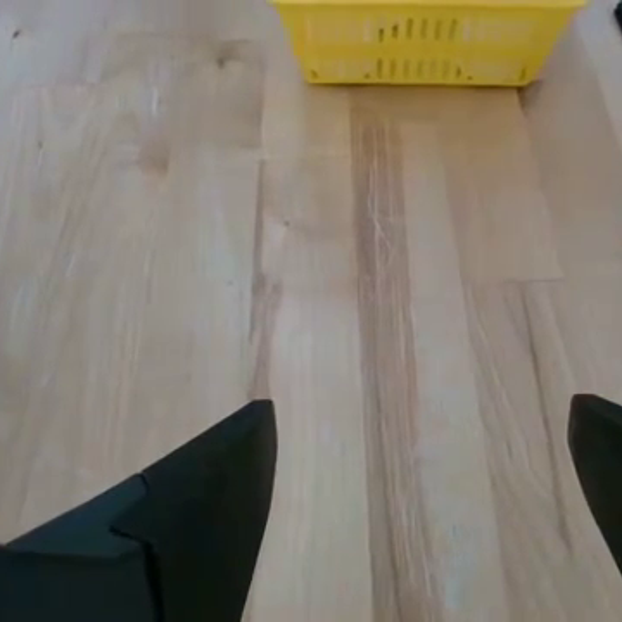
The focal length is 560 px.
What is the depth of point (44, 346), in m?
0.238
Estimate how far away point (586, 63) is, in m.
0.325
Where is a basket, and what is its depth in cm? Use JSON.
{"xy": [368, 42], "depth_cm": 28.5}
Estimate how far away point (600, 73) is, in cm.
32.1
